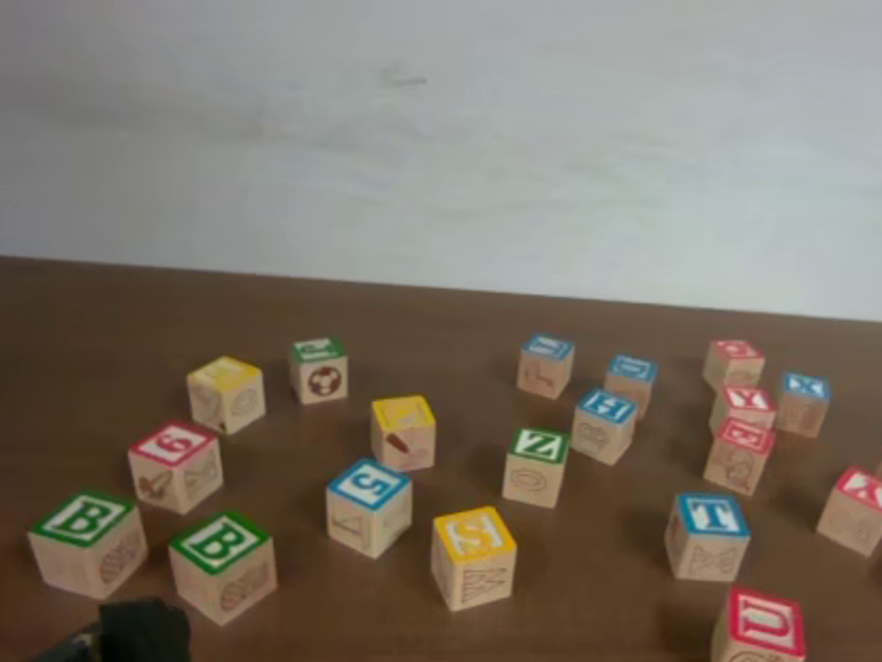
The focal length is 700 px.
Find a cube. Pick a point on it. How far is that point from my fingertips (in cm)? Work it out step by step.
Where the fingertips would meet: at (523, 631), depth ~ 9.5 cm
Cube: at (90, 552), depth ~ 27.9 cm
Forward = object depth - fingertip depth = 27.9 - 9.5 = 18.4 cm
Right of the fingertips ~ -17.8 cm
Down from the fingertips ~ 3.4 cm
Total distance = sqrt(forward**2 + right**2 + down**2) = sqrt(18.4**2 + (-17.8)**2 + 3.4**2) = 25.8 cm
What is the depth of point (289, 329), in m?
0.52
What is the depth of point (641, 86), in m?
0.54
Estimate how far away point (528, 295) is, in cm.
62.8
